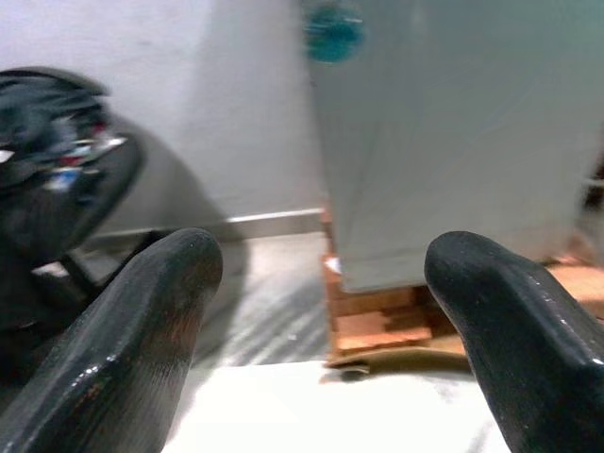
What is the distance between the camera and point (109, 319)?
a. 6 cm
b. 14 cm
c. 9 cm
a.
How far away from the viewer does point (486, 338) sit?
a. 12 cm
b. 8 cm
b.
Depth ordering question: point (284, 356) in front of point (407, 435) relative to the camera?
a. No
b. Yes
a.
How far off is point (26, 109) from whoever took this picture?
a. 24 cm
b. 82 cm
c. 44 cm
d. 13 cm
b.
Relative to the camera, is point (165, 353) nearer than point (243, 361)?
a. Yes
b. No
a.
